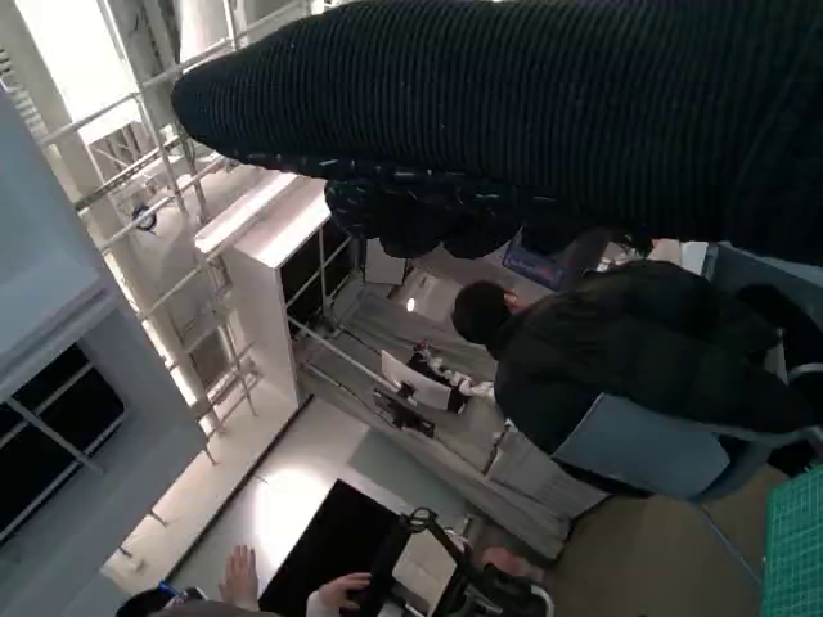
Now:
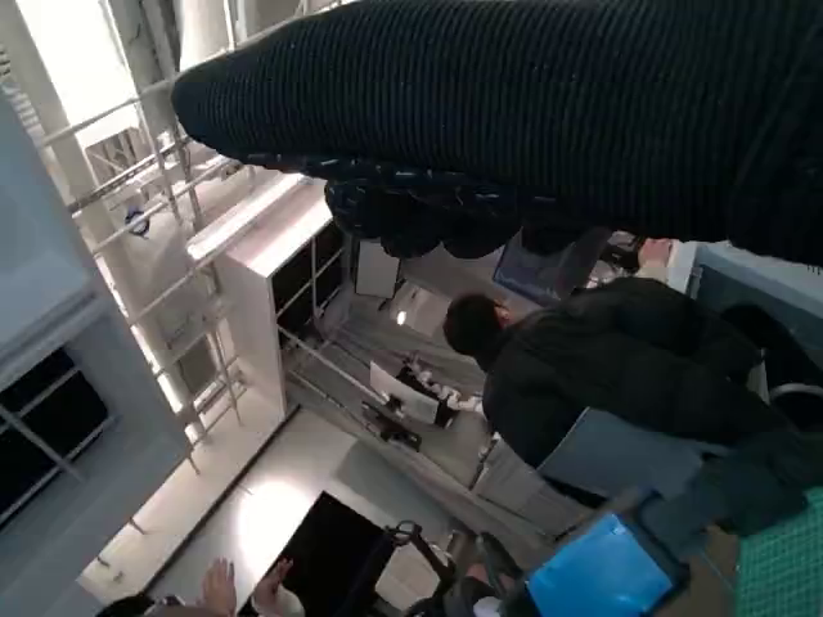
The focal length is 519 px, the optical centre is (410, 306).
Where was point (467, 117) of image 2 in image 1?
moved
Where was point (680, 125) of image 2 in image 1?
on the gripper
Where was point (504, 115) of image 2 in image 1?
on the gripper
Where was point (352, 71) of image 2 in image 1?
moved
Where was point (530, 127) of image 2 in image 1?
on the gripper
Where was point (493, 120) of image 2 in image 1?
on the gripper
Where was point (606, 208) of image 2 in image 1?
on the gripper
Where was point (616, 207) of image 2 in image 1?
on the gripper
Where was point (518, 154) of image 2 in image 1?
on the gripper
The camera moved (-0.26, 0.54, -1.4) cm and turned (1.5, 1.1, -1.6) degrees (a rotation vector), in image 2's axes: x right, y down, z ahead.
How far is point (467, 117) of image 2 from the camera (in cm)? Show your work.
In image 1: it moved, so can't triangulate
Depth by eye: about 7.2 cm
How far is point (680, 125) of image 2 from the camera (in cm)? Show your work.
In image 1: it moves with the camera, so can't triangulate
Depth by eye: about 6.1 cm
